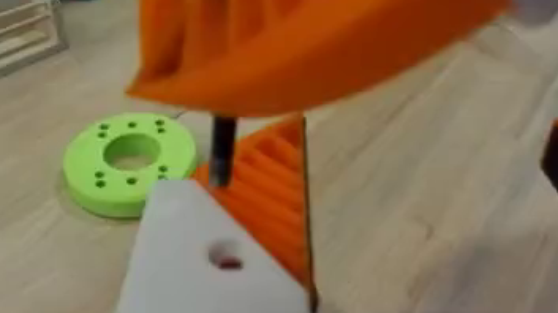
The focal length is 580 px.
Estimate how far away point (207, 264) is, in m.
0.102
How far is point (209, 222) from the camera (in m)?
0.110
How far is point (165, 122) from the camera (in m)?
0.416
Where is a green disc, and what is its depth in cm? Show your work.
Position in the image: (133, 149)
Endpoints: (76, 202), (175, 120)
Size in the image = √((175 - 76)² + (202 - 120)²) = 129 px
Actual size ≈ 8.9 cm
Distance = focal length × actual size / size in the image = 580 × 8.9 / 129 = 40.0 cm
